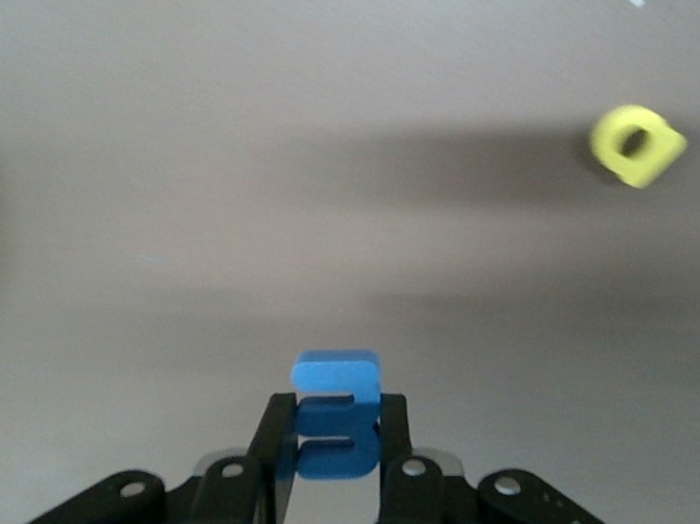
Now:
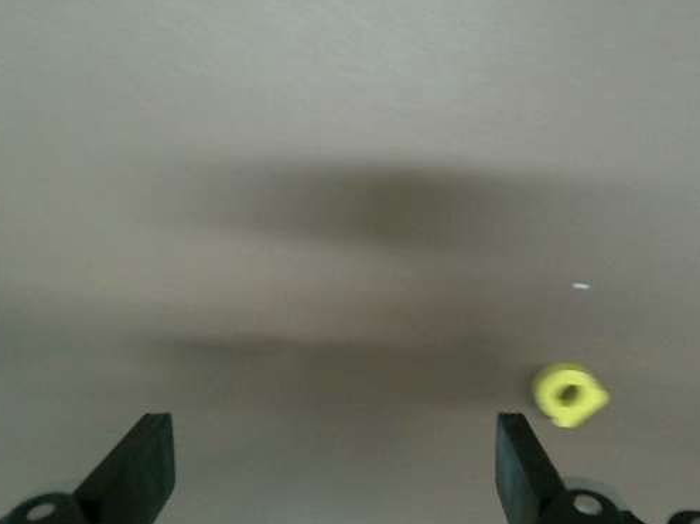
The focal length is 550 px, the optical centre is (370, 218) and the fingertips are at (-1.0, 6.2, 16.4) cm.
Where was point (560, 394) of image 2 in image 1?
[622, 145]
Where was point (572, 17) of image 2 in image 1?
out of view
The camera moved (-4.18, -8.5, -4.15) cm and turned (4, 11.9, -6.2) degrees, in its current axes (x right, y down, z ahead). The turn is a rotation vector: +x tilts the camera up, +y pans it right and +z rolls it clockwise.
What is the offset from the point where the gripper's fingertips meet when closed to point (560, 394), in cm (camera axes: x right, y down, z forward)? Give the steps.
Match in image 1: (622, 145)
Lens distortion: small
Corrected for the turn = (622, 145) rotated by (-4, -11.9, 6.2) degrees = (497, 207)
Disparity in y = 207 - 394 = -187 px
Pixels from centre = 207 - 218 = -11 px
Depth = (focal length * move down - pixels from centre * move ahead) / disparity = (550 * (-8.5) - (-11) * (-4.15)) / (-187) = (-4675 - 45.65) / (-187) = -4720.65 / (-187) = 25.2 cm
Right of the camera = (x - centre x) * depth / focal length = (560 - 370) * 25.2 / 550 = 8.7 cm
Down from the camera = (y - centre y) * depth / focal length = (394 - 218) * 25.2 / 550 = 8.1 cm
Offset = (right, down, depth) - fingertips = (8.7, 8.1, 25.2) - (-1.0, 6.2, 16.4) = (9.7, 1.9, 8.8) cm
Between the fingers? no
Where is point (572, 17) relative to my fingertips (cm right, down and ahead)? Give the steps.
Match in image 1: out of view, so can't triangulate
Depth ≈ 21.3 cm
Right of the camera = (x - centre x) * depth / focal length = (572 - 370) * 21.3 / 550 = 7.8 cm
Down from the camera = (y - centre y) * depth / focal length = (17 - 218) * 21.3 / 550 = -7.8 cm
Offset = (right, down, depth) - fingertips = (7.8, -7.8, 21.3) - (-1.0, 6.2, 16.4) = (8.8, -14.0, 4.9) cm
Between the fingers? no
